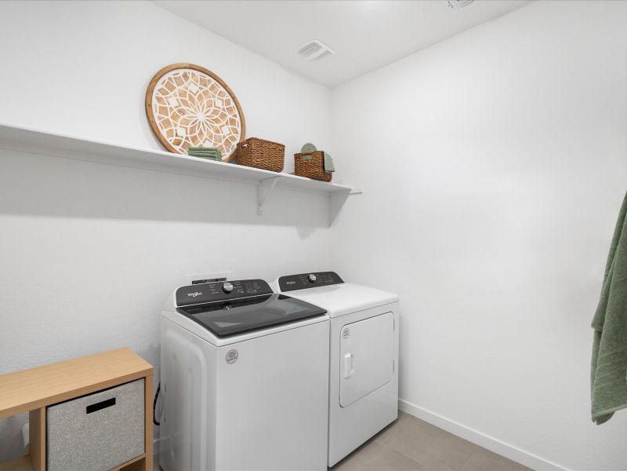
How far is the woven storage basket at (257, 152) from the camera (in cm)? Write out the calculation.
Opposite edges: (235, 149), (284, 159)
Real span ≈ 31.7 cm
Span in the image = √((284 - 235)² + (159 - 149)²) = 50 px
Focal length ≈ 310 px
Distance from the camera = focal length × real span / span in the image = 310 × 31.7 / 50 = 196.5 cm
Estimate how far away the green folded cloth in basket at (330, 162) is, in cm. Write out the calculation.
Opposite edges: (327, 152), (329, 172)
Real span ≈ 14.8 cm
Span in the image = √((329 - 327)² + (172 - 152)²) = 20 px
Distance from the camera = focal length × real span / span in the image = 310 × 14.8 / 20 = 229.4 cm
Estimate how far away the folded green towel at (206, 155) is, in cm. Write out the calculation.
Opposite edges: (187, 153), (221, 157)
Real span ≈ 19.5 cm
Span in the image = √((221 - 187)² + (157 - 153)²) = 34 px
Distance from the camera = focal length × real span / span in the image = 310 × 19.5 / 34 = 177.8 cm
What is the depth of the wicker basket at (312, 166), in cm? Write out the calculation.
Opposite edges: (294, 168), (334, 168)
Real span ≈ 29.8 cm
Span in the image = 334 - 294 = 40 px
Distance from the camera = focal length × real span / span in the image = 310 × 29.8 / 40 = 230.9 cm
